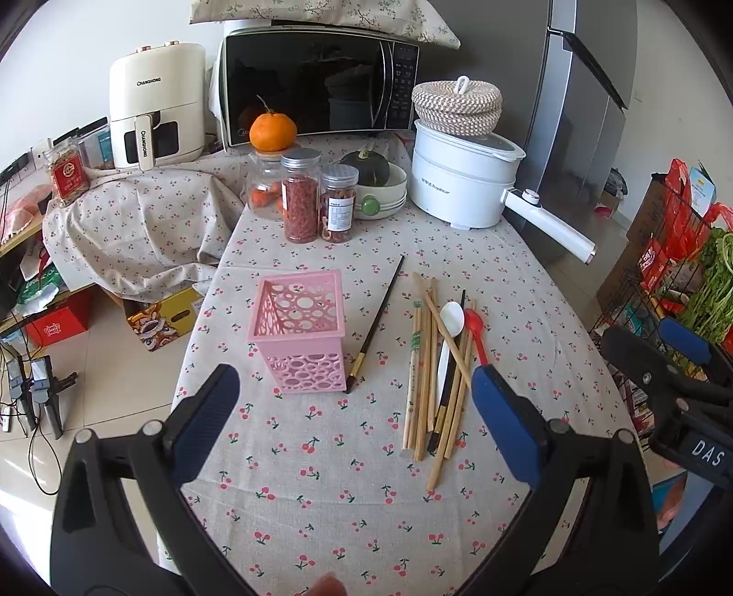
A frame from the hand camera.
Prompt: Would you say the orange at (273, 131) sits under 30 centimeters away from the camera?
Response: no

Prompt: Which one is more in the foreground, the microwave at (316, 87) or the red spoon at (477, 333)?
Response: The red spoon sits closer.

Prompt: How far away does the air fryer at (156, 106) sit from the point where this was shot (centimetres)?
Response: Roughly 37.0 centimeters from the viewpoint.

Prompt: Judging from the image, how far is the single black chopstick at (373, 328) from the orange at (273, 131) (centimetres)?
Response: 34.9 centimeters

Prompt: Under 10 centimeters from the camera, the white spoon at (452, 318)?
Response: no

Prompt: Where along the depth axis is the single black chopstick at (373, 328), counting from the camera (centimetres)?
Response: 33.9 centimeters, roughly.

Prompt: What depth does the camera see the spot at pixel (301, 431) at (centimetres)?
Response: Close to 24.4 centimeters.

